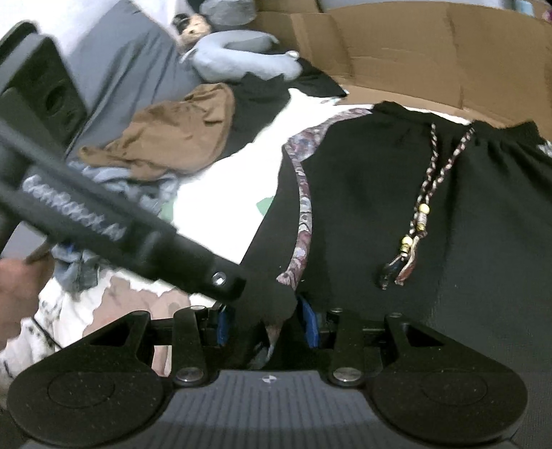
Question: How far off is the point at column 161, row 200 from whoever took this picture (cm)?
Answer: 48.3 centimetres.

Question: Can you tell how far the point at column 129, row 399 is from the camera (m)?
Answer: 0.041 metres.

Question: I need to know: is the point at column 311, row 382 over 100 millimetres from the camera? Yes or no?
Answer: No.

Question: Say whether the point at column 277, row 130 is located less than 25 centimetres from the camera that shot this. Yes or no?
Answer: No.

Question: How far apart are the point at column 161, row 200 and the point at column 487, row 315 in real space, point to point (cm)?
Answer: 52.9 centimetres.

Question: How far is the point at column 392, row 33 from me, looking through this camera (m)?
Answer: 0.420 metres.

